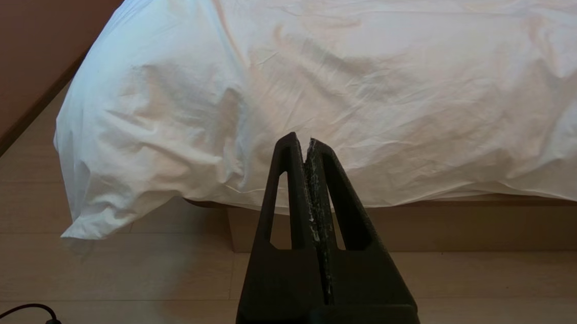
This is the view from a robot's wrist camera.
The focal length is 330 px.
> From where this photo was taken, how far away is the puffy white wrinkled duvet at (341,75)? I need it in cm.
It's about 47.3cm away.
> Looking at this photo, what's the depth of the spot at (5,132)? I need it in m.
Depth: 1.162m.
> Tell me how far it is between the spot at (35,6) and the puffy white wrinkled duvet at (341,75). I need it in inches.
57.6in or so.
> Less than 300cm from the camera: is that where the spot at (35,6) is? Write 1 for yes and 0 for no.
1
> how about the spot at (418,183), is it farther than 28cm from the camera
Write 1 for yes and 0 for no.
1
